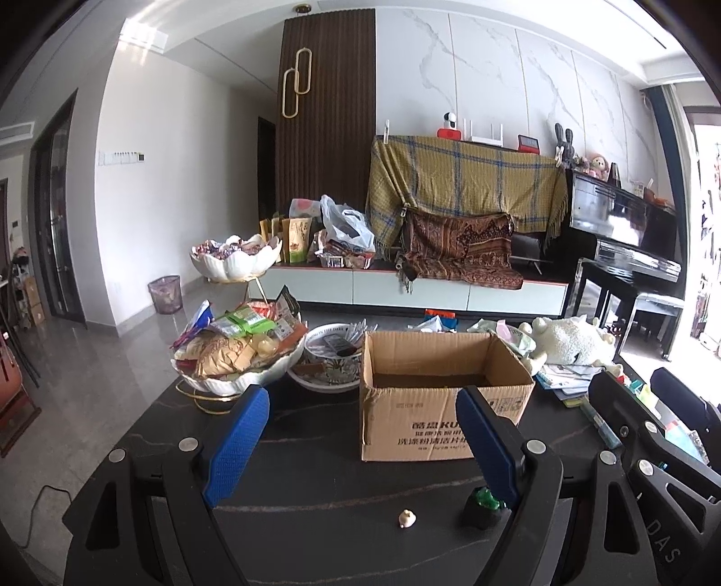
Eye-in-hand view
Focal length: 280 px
1. Which is the closer of the two, the point at x=547, y=421 or the point at x=151, y=153?
The point at x=547, y=421
2. What's the distance from my viewpoint to the point at x=412, y=276 (metres)?
1.5 m
3. Which is farther out, the point at x=298, y=480 or the point at x=495, y=282?
The point at x=495, y=282
4. Compute the depth of the point at x=539, y=228 in camera coordinates. [metres]
1.4 m
